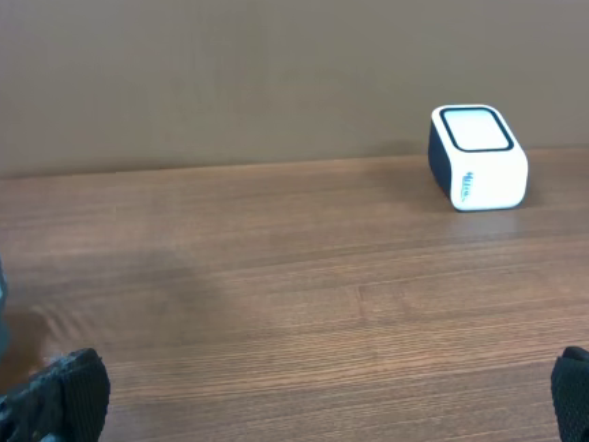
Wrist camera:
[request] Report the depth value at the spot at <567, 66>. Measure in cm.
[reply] 57.9 cm.
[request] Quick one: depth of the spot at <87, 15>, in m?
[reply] 0.533 m.
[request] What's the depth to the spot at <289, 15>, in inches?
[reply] 21.2 in.
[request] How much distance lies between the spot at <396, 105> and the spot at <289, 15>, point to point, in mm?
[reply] 184 mm.
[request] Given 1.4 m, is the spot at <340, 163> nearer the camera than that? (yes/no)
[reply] Yes.
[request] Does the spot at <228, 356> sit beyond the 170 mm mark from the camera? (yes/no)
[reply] Yes.
